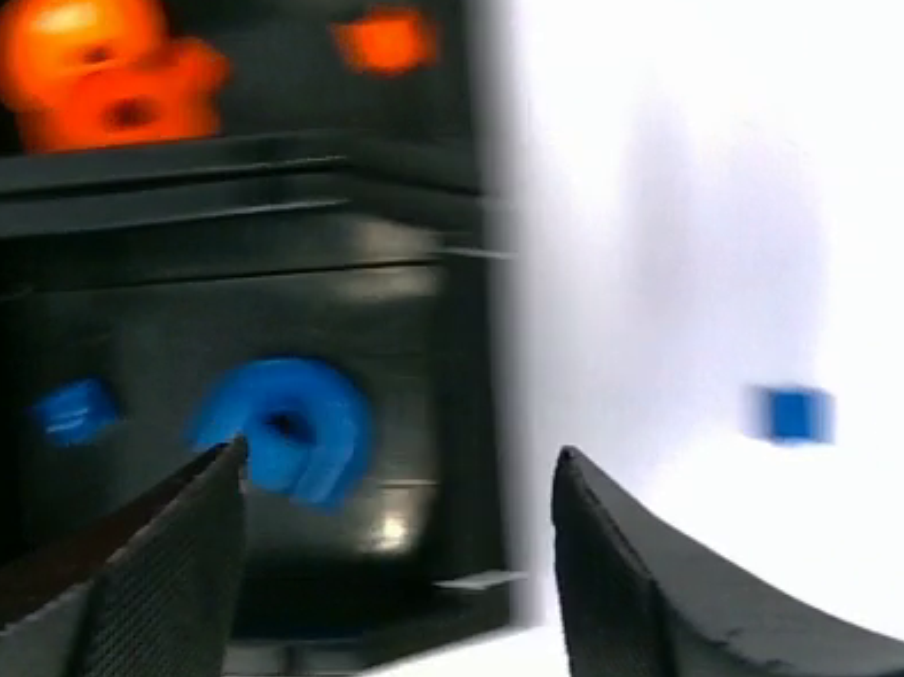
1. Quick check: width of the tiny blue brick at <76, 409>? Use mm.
Close to 26mm.
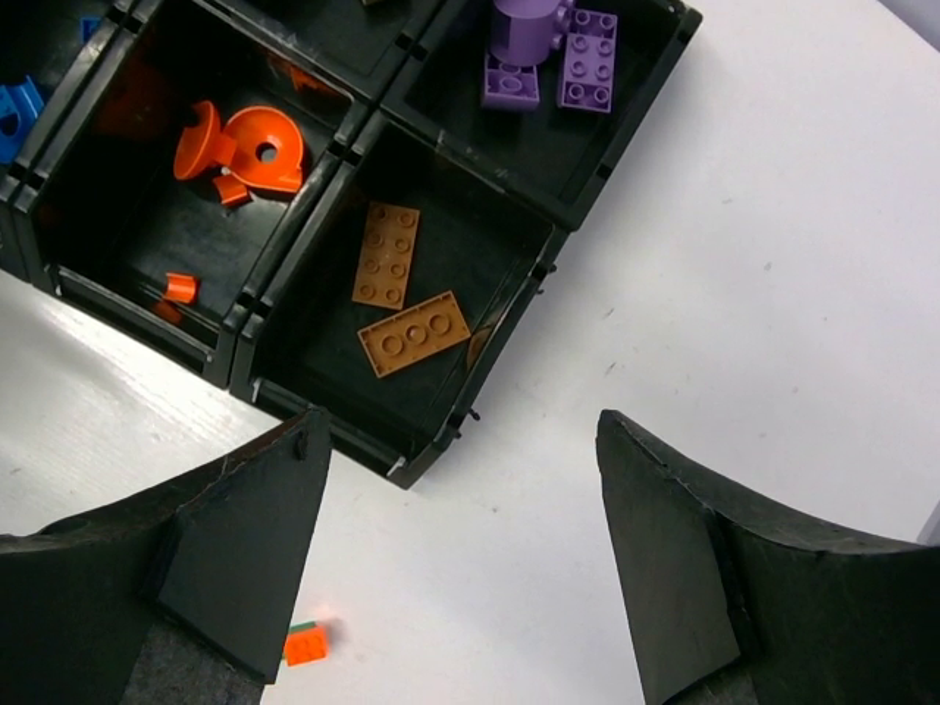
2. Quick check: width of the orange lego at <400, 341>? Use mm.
Close to 31mm.
